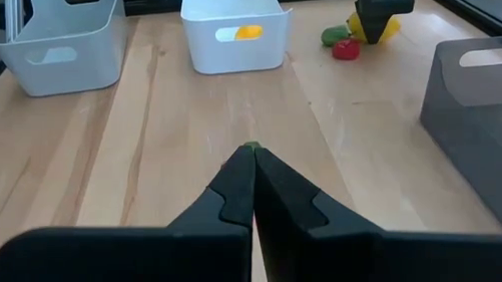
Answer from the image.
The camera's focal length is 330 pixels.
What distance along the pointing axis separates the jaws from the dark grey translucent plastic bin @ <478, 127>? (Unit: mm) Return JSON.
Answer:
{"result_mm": 137}
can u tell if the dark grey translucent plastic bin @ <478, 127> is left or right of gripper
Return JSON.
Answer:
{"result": "right"}
